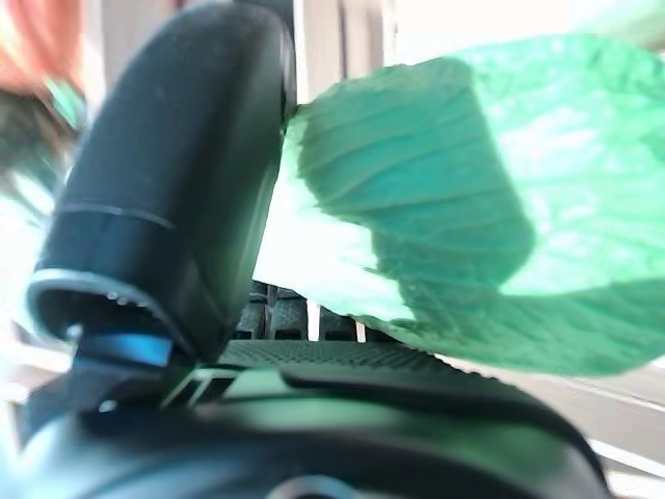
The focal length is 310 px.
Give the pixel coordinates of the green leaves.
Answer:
[436, 187]

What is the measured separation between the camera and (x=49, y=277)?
4.7 centimetres

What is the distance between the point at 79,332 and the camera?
0.05 m

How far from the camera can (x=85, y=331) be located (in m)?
0.05
